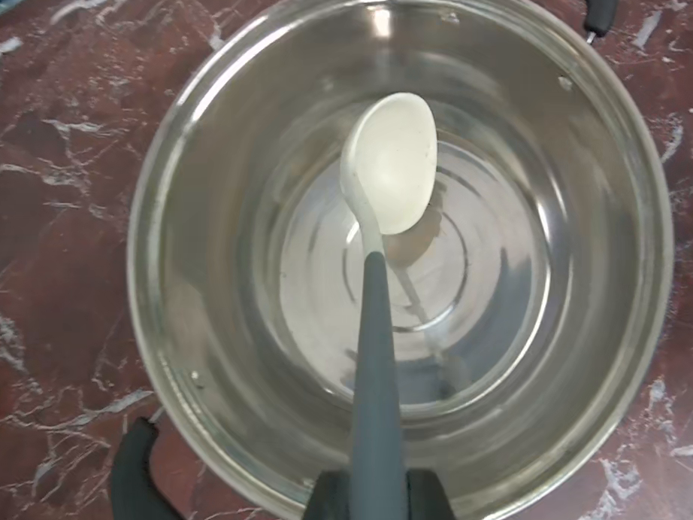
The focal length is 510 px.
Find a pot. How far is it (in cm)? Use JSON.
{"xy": [218, 191], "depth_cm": 30.2}
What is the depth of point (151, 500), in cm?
21.9
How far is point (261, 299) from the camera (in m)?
0.330
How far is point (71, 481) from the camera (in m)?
0.349
